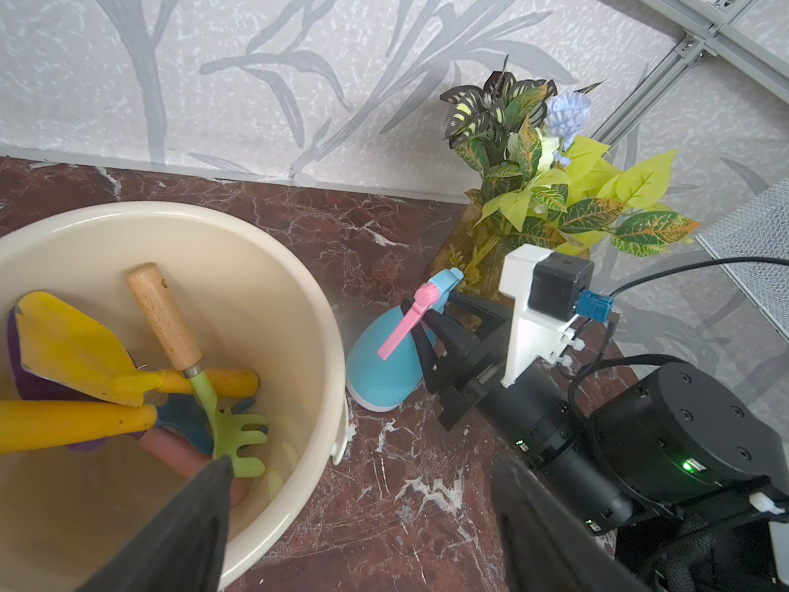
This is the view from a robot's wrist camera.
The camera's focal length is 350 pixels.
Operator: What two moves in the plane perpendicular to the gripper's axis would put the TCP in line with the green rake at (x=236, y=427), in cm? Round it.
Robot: The gripper should go 11cm to the left and 17cm down.
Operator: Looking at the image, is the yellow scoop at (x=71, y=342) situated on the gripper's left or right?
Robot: Hmm, left.
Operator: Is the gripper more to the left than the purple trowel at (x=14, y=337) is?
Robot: No
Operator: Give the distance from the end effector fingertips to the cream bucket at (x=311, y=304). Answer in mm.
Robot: It's 155mm.
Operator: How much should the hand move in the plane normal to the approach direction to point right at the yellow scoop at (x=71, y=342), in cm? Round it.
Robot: It's 18cm to the left and 5cm down.
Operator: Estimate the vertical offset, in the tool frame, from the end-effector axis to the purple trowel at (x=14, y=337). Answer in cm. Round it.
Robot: It's 3cm down in the gripper's frame.
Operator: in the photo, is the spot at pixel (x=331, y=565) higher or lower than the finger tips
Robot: The spot at pixel (x=331, y=565) is lower in the photo.
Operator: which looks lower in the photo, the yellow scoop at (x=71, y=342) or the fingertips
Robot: The fingertips are lower in the photo.
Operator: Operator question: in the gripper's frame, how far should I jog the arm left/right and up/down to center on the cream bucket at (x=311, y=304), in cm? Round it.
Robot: Shift 3cm to the left and 4cm down.
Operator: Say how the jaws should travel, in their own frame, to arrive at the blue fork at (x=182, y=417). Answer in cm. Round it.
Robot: Measured from the fingertips in the end effector's frame, the blue fork at (x=182, y=417) lies 14cm to the left, 13cm down and 14cm forward.
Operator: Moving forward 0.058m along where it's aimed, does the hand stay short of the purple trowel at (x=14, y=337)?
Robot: Yes
